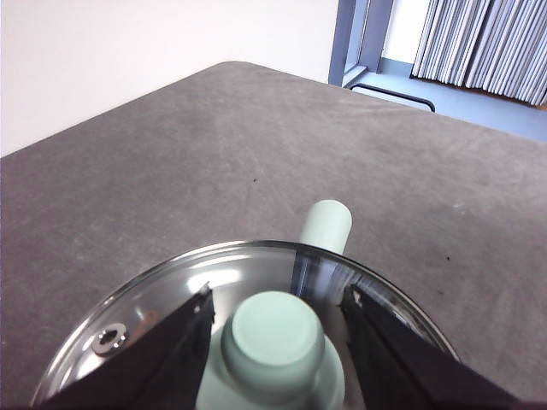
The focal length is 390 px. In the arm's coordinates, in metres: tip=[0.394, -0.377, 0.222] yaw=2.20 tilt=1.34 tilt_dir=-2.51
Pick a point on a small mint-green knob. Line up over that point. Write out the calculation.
Small mint-green knob: pixel (275, 337)
Going straight down, the gripper lands at: (282, 298)
Error right in the image ≈ -0.002 m
Error up in the image ≈ -0.013 m
Image right, in the arm's axes = (cos(yaw), sin(yaw)) = (cos(2.20), sin(2.20)) = (-0.589, 0.808)
Image up, in the arm's axes = (-sin(yaw), cos(yaw)) = (-0.808, -0.589)
Move = error right × image right + error up × image up = -0.002 × (-0.589, 0.808) + (-0.013) × (-0.808, -0.589) = (0.012, 0.006) m
Goal = tip + move = (0.394, -0.377) + (0.012, 0.006) = (0.406, -0.371) m
Length of the move = √(0.012² + 0.006²) = 0.013 m
Lined up before moving (within 0.02 m)? 0.013 < 0.02, so yes
